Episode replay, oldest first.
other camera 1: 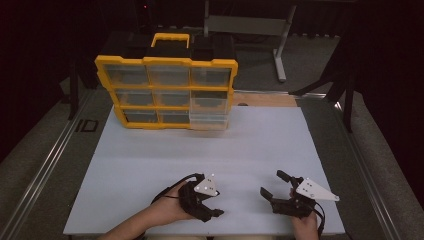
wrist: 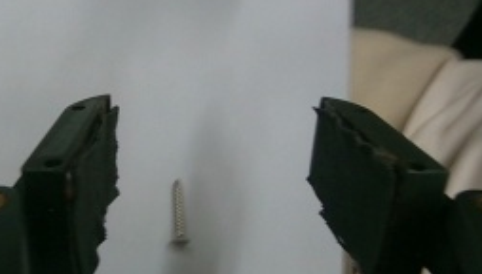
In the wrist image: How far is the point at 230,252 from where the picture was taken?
15.8 centimeters
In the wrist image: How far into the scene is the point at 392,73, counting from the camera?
27.6 centimeters
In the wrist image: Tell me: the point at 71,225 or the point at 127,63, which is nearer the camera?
the point at 71,225
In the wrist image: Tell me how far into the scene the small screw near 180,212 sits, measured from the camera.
15.8 centimeters
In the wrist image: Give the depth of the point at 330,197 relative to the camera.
9.7 centimeters
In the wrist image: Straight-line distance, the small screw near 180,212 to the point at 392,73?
18.0 centimeters
